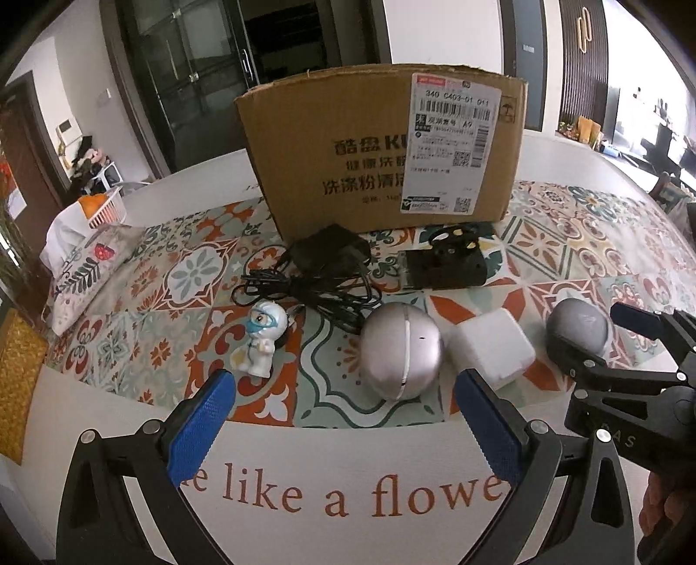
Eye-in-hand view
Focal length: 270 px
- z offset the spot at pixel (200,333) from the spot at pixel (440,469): 87 millimetres
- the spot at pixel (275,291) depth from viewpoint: 197 millimetres
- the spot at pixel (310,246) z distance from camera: 213 millimetres
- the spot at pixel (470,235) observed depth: 172 millimetres
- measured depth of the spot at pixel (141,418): 160 millimetres
